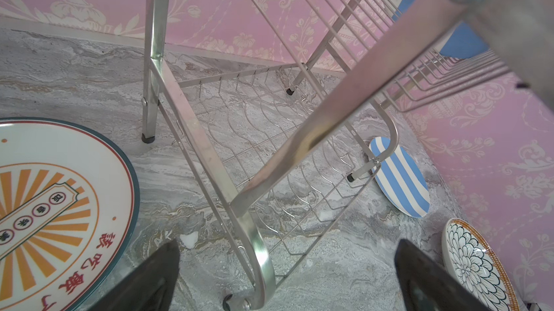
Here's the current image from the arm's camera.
[request] Look at the dish rack at pixel (284, 165): is the cream plate at pixel (57, 193) to its left or its right in the photo?
[reply] left
[request] Depth from the camera, the dish rack at pixel (284, 165) as reference: is the cream plate at pixel (57, 193) farther or closer?
[reply] farther
[request] Based on this camera view, which vertical direction (up or down) moves the gripper away from the dish rack at pixel (284, 165)?
[reply] down
